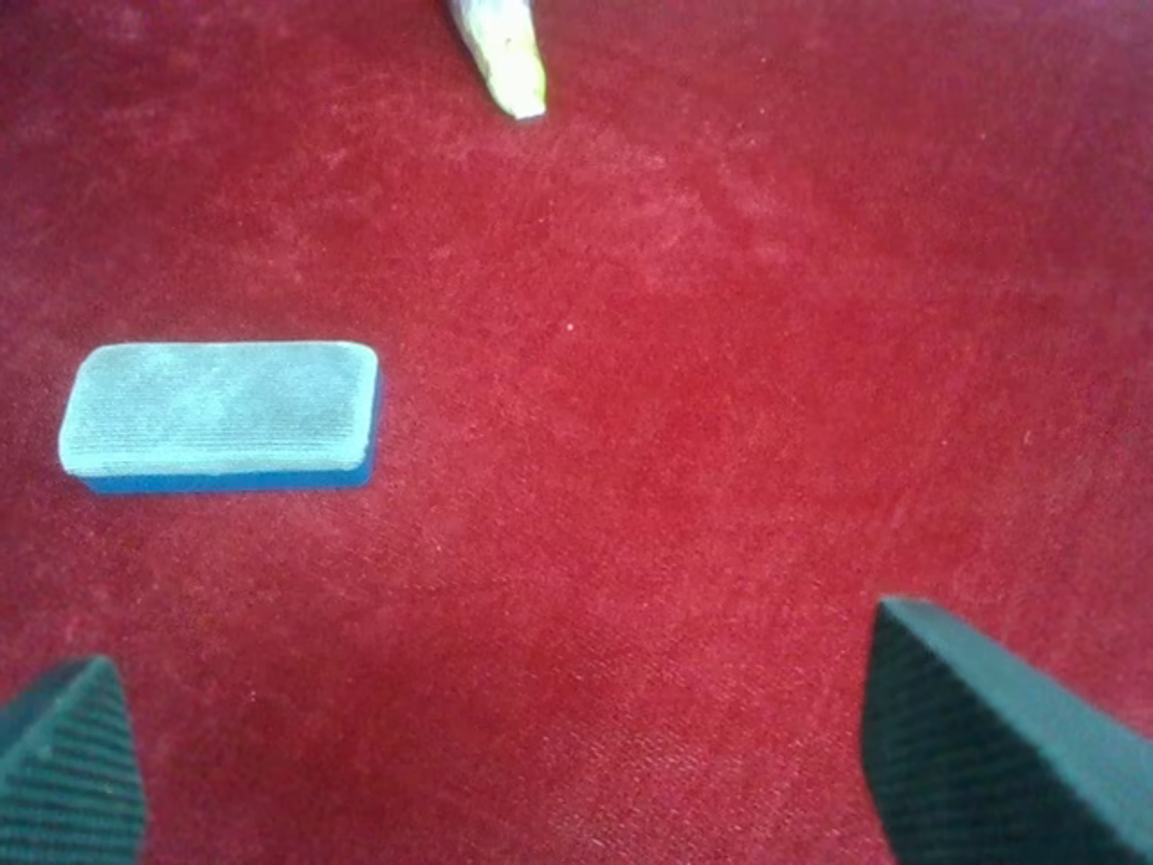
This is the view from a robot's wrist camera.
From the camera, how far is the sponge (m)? about 0.390 m
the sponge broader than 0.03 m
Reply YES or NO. YES
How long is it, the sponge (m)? about 0.110 m
